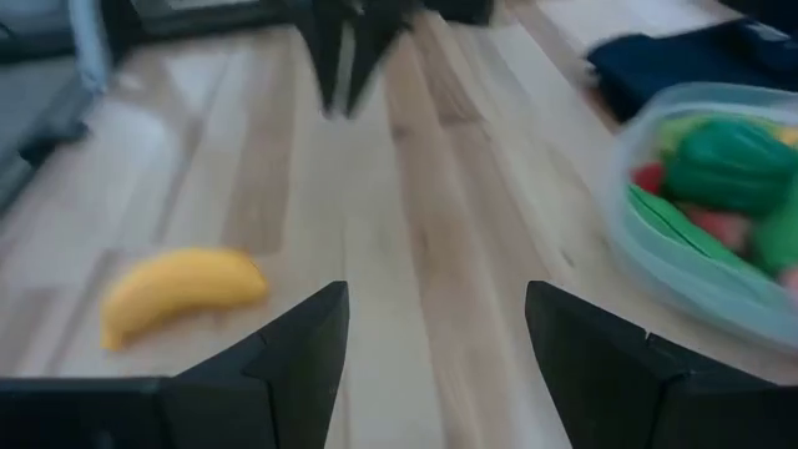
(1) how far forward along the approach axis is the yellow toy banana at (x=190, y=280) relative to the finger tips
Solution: About 4.3 inches, forward only.
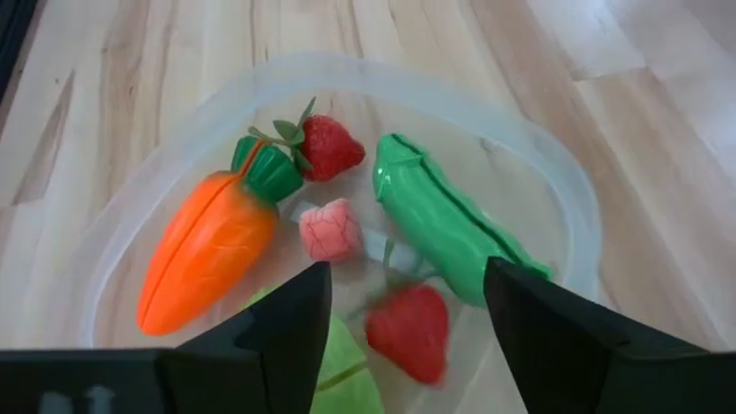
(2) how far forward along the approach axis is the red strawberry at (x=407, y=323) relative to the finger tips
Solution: About 0.8 inches, forward only.
